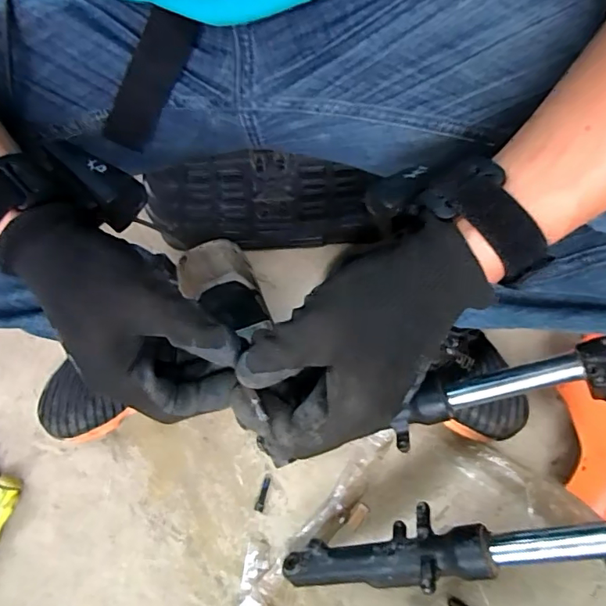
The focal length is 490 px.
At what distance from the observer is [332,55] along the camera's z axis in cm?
33.3

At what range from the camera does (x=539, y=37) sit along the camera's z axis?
29.4cm

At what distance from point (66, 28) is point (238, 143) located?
0.475 feet

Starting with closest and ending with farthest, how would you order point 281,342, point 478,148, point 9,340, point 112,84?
point 281,342 < point 478,148 < point 112,84 < point 9,340

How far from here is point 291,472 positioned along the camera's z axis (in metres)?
0.57

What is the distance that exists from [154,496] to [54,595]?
0.473ft

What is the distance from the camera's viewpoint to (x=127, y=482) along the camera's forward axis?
562 mm

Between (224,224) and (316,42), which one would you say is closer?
(316,42)

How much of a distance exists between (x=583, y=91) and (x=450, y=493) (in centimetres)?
46.1

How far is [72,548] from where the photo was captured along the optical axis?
0.54m

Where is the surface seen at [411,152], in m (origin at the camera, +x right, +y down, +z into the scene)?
(0.076, -0.107, 0.355)

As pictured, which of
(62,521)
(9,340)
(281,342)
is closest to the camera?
(281,342)

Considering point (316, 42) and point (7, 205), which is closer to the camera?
point (7, 205)

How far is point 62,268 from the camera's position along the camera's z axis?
0.829 ft

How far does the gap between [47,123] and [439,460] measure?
520mm

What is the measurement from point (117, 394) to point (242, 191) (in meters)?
0.33

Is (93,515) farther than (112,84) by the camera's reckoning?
Yes

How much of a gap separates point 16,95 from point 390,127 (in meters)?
0.26

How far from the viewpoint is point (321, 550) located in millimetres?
490

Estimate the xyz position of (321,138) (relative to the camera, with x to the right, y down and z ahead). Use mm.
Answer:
(13, -126, 377)

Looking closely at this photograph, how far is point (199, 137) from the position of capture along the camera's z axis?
0.39 m

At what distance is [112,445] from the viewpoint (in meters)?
0.58

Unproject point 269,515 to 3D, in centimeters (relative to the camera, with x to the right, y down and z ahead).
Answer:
(-4.0, 24.0, 55.3)
